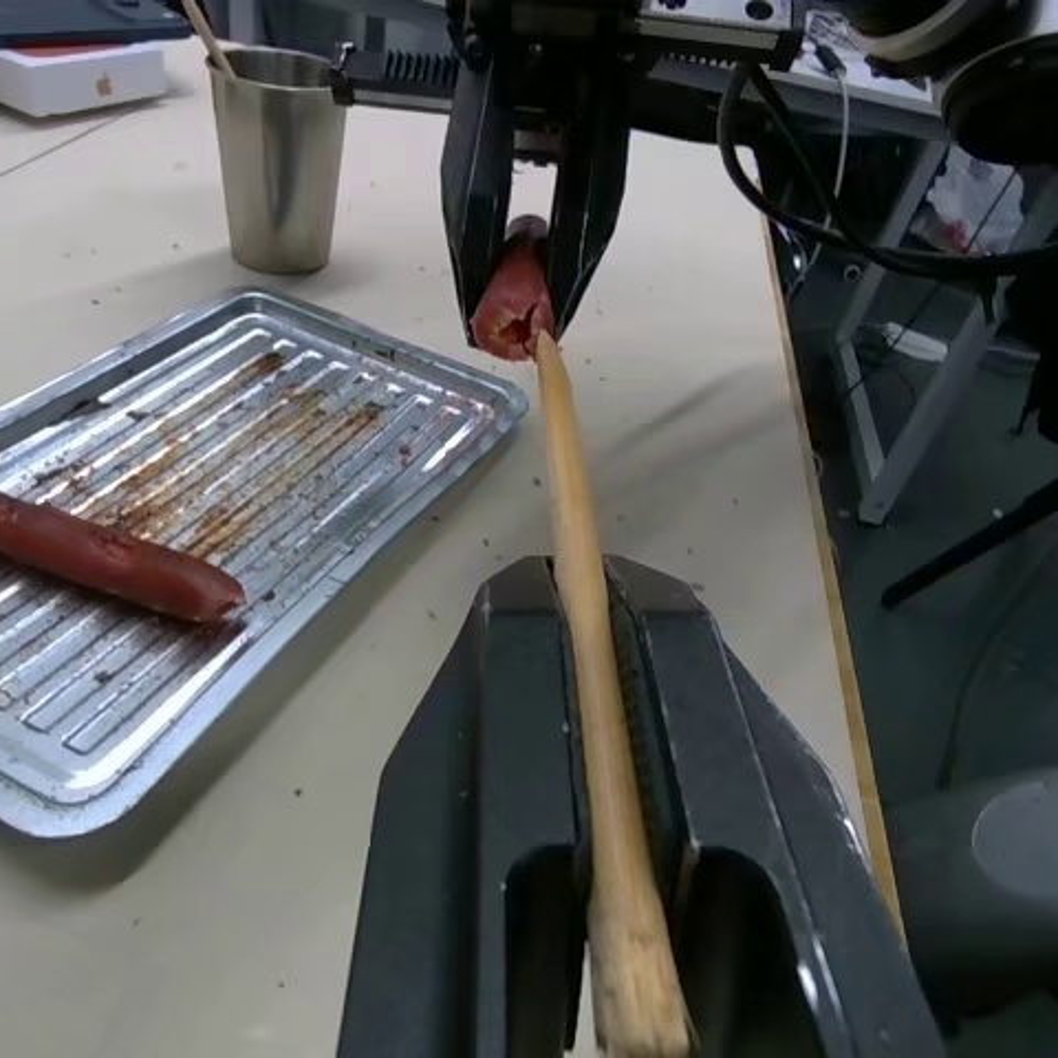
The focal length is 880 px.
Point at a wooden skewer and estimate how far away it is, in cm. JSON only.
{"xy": [640, 1012], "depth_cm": 5.8}
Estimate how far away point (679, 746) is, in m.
0.065
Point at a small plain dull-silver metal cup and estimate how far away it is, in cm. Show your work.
Pixel: (278, 115)
Edges: (271, 50), (299, 271)
Span in pixels = sqrt((299 - 271)^2 + (271 - 50)^2) = 223 px
Physical span ≈ 10.1 cm
Depth = focal length * physical span / span in pixels = 880 * 10.1 / 223 = 39.9 cm
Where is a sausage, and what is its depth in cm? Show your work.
Pixel: (54, 541)
Edges: (79, 583), (99, 525)
Span in pixels = sqrt((99 - 79)^2 + (583 - 525)^2) = 61 px
Physical span ≈ 1.7 cm
Depth = focal length * physical span / span in pixels = 880 * 1.7 / 61 = 24.5 cm
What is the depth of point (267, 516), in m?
0.276
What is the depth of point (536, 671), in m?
0.071
